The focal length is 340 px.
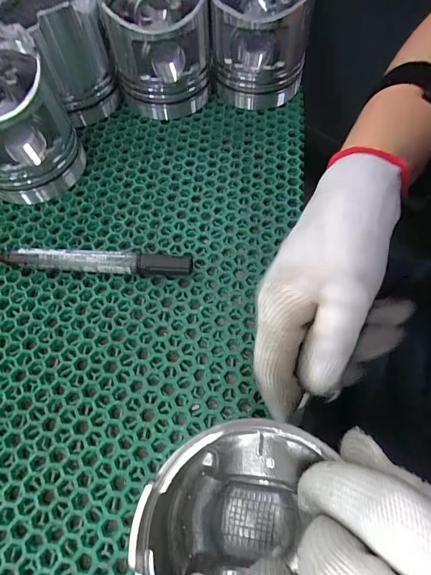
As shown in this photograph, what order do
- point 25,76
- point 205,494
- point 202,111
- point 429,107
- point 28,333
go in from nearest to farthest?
point 205,494
point 429,107
point 28,333
point 25,76
point 202,111

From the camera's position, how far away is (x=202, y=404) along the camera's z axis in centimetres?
21.8

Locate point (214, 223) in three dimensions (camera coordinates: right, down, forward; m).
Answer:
(-0.001, -0.052, 0.291)

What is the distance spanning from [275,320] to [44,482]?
0.172 meters

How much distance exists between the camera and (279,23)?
290 mm

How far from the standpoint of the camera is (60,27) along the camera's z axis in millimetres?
297

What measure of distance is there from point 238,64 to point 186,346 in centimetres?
25.4

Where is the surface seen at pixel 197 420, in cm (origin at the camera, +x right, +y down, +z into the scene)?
(-1.2, 8.8, 21.3)

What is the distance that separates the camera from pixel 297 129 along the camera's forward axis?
341 millimetres

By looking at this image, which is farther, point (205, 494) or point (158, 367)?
point (158, 367)

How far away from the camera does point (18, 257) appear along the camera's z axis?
26.1 cm

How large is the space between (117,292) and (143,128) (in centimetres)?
17.8

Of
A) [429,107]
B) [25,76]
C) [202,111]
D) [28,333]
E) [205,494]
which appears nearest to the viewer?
[205,494]

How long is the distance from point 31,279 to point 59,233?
0.153ft

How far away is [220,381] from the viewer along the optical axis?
0.226 m

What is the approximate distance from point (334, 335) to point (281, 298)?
3.2 cm

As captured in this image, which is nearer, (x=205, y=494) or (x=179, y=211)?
(x=205, y=494)

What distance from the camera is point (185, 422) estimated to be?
0.697 feet

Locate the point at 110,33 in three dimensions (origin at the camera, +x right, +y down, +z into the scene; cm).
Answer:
(-8.7, -20.6, 30.3)

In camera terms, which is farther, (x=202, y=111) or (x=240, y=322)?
(x=202, y=111)

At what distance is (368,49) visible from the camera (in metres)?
0.925

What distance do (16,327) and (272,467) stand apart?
8.30 inches

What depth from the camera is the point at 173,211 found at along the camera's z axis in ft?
0.990
